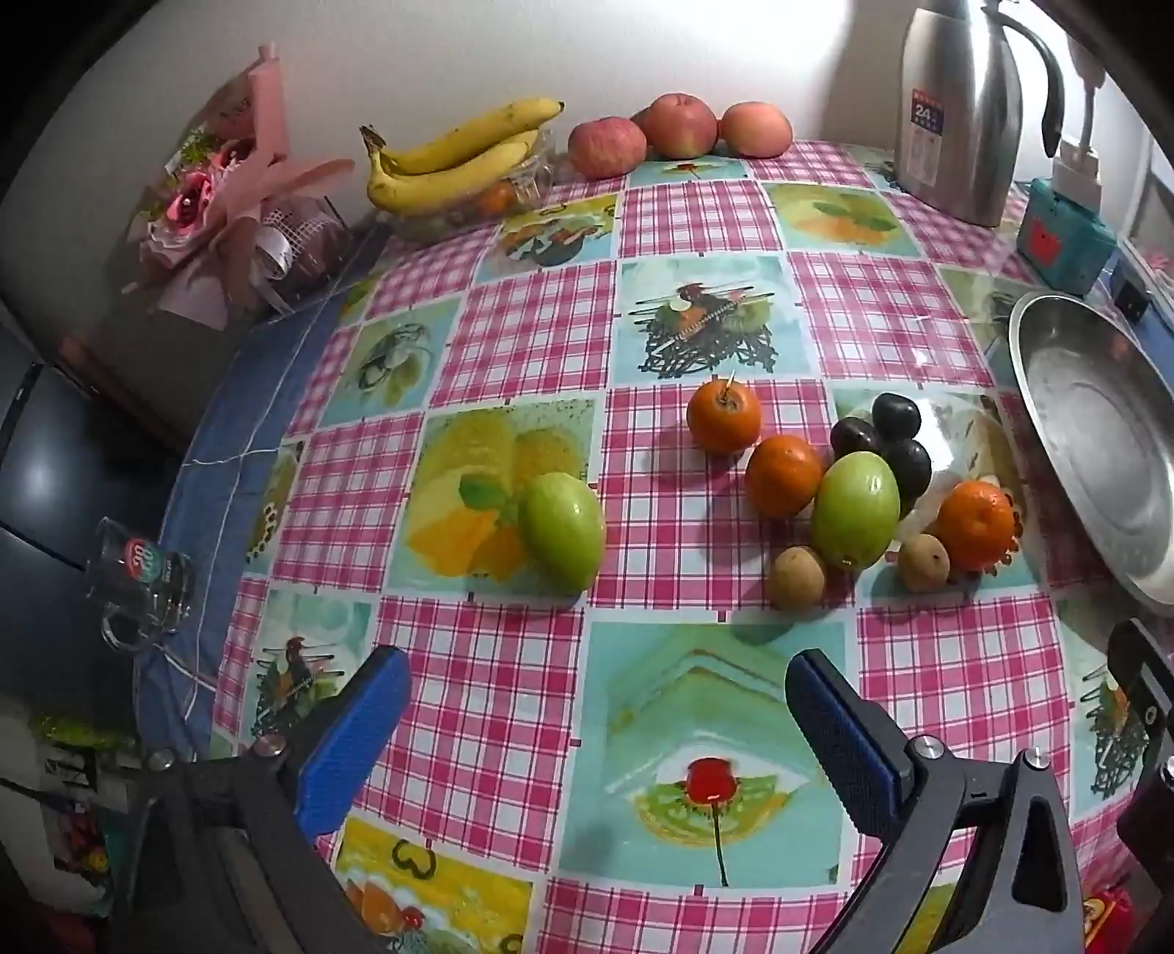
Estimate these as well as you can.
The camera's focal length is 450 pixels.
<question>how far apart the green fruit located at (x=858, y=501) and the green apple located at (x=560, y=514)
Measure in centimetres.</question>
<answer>Straight line: 12.0 centimetres.</answer>
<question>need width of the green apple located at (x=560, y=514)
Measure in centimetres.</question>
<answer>3.5 centimetres wide.</answer>
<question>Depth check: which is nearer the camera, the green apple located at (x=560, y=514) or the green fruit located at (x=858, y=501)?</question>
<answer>I'd say the green fruit.</answer>
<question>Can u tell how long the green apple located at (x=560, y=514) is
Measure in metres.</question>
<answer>Around 0.050 metres, longest side.</answer>
